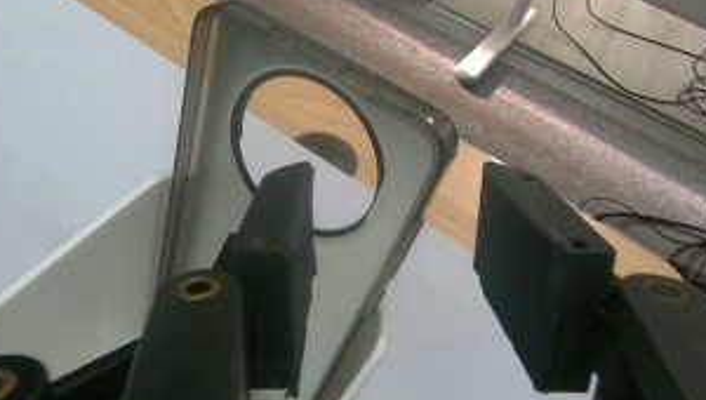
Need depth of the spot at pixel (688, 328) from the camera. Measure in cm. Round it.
6 centimetres
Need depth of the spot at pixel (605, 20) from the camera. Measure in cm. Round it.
181 centimetres
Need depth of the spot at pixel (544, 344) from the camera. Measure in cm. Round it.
8 centimetres
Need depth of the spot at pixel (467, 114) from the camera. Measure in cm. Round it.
138 centimetres
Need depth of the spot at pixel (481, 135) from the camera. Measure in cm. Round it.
135 centimetres
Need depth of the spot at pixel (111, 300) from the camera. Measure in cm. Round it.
19 centimetres
